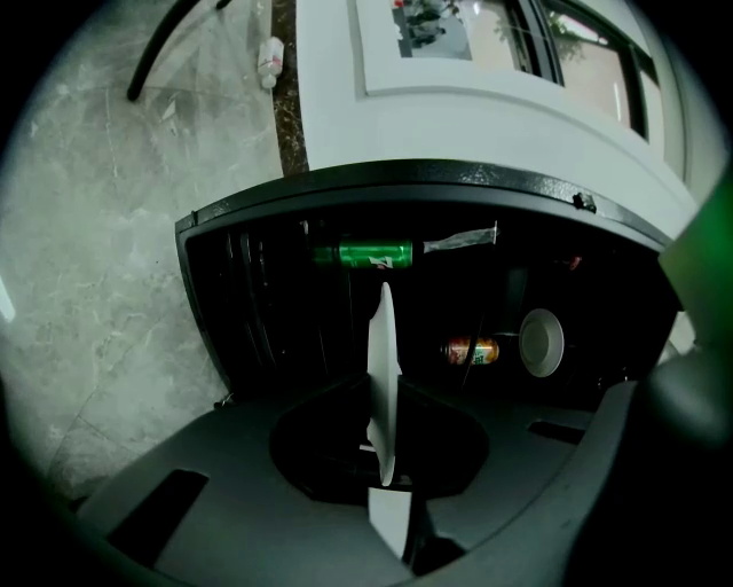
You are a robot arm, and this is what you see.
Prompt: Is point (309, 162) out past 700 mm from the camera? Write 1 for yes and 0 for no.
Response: 0

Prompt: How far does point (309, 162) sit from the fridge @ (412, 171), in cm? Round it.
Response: 47 cm.

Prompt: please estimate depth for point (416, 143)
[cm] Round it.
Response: 35 cm.

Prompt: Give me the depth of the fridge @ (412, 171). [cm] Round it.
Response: 11 cm.

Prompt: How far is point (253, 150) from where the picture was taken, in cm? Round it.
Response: 32 cm.

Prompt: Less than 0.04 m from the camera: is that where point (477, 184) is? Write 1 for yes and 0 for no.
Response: 0

